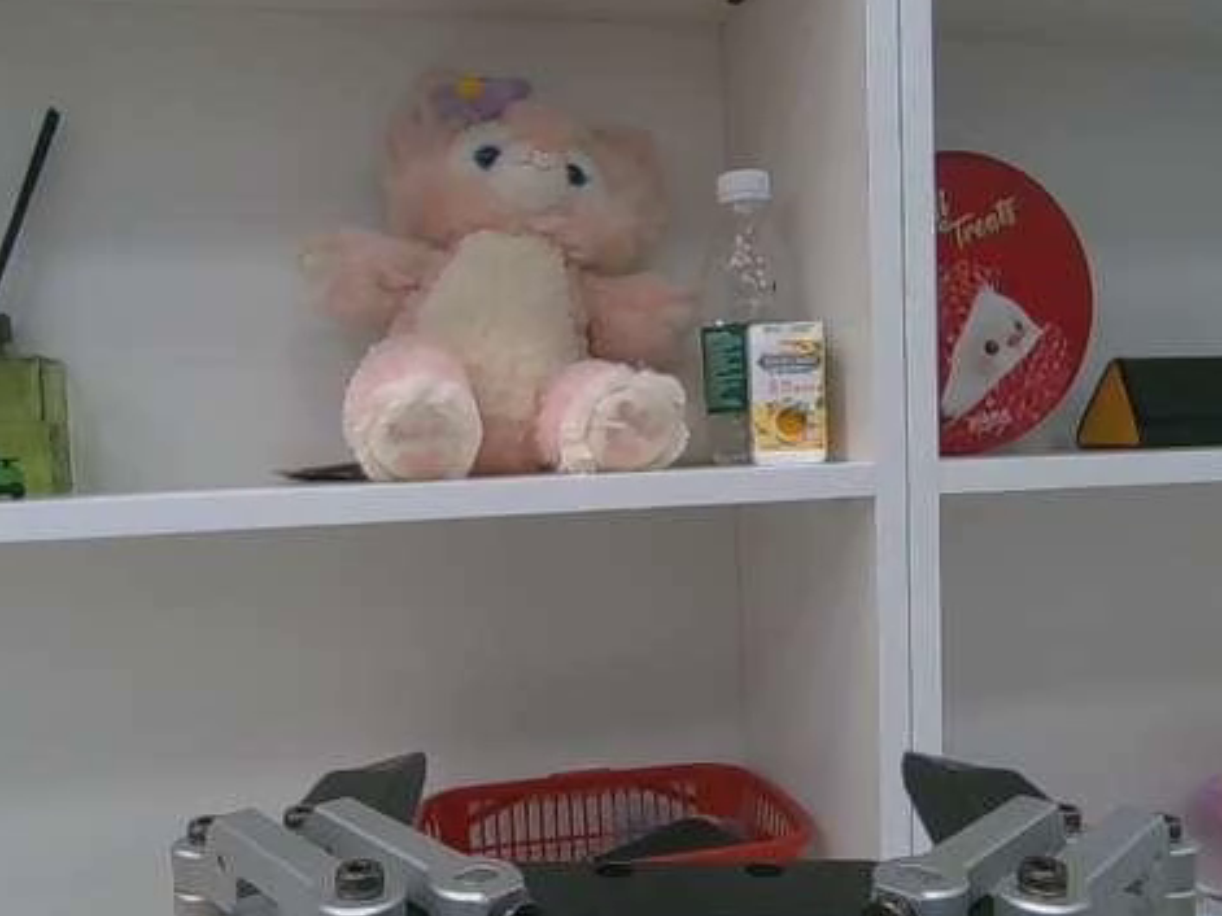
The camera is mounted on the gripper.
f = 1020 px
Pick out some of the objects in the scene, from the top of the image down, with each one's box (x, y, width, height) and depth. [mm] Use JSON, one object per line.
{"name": "pink teddy bear", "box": [306, 75, 387, 405], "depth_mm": 621}
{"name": "clear plastic bottle", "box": [701, 169, 93, 295], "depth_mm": 614}
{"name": "yellow white juice carton", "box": [747, 322, 81, 142], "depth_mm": 568}
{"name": "red plastic basket", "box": [420, 763, 395, 101], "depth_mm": 767}

